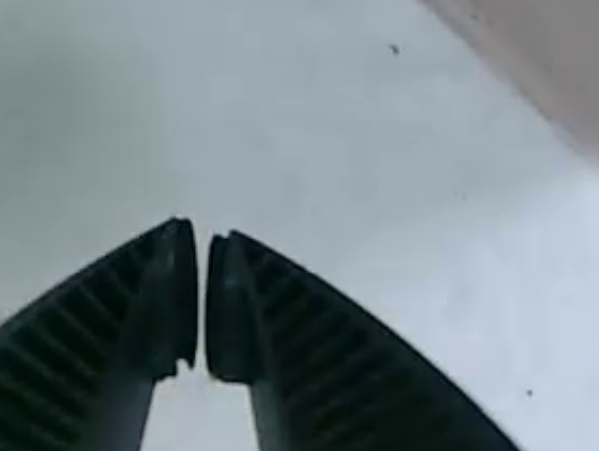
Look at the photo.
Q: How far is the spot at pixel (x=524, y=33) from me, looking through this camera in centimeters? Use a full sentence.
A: From where the picture was taken, the spot at pixel (x=524, y=33) is about 19.3 centimetres away.
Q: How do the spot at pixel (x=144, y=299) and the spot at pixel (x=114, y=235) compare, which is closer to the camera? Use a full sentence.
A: Comparing how far the spot at pixel (x=144, y=299) and the spot at pixel (x=114, y=235) are from the camera, the nearer is the spot at pixel (x=144, y=299).
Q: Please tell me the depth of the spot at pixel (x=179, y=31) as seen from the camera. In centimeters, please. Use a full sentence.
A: From where the picture was taken, the spot at pixel (x=179, y=31) is about 20.5 centimetres away.
